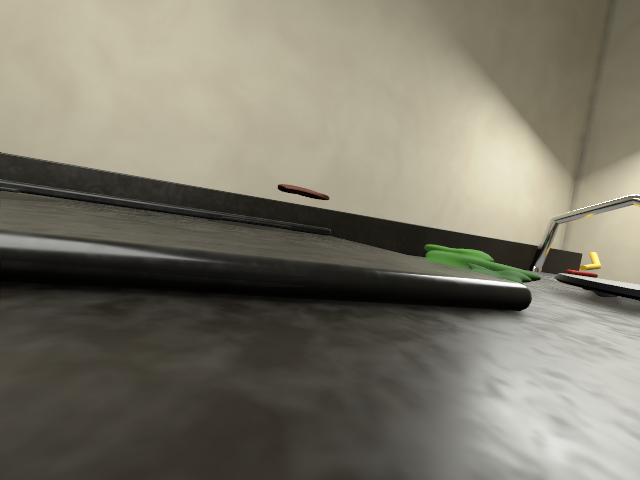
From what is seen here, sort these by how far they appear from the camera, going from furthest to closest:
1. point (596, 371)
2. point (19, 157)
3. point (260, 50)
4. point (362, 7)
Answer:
point (362, 7)
point (260, 50)
point (19, 157)
point (596, 371)

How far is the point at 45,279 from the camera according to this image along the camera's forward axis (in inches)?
9.38

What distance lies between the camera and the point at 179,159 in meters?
1.434

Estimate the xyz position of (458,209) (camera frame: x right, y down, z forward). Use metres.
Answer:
(0.998, -0.220, 2.046)

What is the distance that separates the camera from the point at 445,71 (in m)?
1.891

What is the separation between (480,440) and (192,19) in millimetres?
1856

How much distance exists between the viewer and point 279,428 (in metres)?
0.121

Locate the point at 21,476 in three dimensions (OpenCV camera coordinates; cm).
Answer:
(-9.0, 7.1, 8.6)

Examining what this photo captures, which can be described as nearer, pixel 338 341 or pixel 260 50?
pixel 338 341

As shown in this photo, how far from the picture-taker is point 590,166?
2.337 metres

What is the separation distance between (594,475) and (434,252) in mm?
628

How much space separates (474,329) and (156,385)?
12.03 inches

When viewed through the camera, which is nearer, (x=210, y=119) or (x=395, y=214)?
(x=210, y=119)

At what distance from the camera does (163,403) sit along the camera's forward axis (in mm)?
125

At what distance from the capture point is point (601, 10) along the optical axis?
2.315 m

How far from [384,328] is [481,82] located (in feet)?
7.734

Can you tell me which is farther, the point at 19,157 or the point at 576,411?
the point at 19,157

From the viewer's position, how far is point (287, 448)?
111mm

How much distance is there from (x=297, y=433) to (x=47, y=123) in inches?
68.84

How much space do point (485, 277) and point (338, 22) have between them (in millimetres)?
1763

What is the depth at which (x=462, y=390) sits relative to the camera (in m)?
0.177

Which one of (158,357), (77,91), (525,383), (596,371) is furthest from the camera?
(77,91)

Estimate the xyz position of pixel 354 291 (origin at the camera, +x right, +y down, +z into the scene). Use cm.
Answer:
(4.0, 6.0, 33.1)
